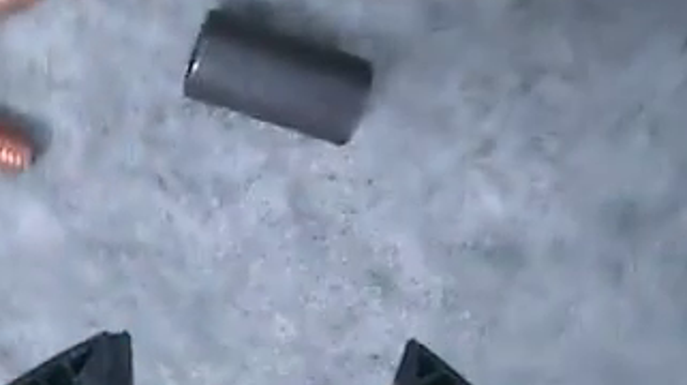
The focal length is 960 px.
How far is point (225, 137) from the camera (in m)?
0.202
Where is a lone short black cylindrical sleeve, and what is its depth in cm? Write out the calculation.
Position in the image: (279, 78)
Endpoints: (193, 47), (367, 102)
Apparent size = sqrt((367 - 193)^2 + (102 - 47)^2) = 182 px
Actual size ≈ 3.5 cm
Distance from the camera = focal length * actual size / apparent size = 960 * 3.5 / 182 = 18.5 cm
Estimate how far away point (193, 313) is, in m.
0.214
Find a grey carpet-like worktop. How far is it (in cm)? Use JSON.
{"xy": [617, 187], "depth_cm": 20.5}
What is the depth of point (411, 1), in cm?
19.5
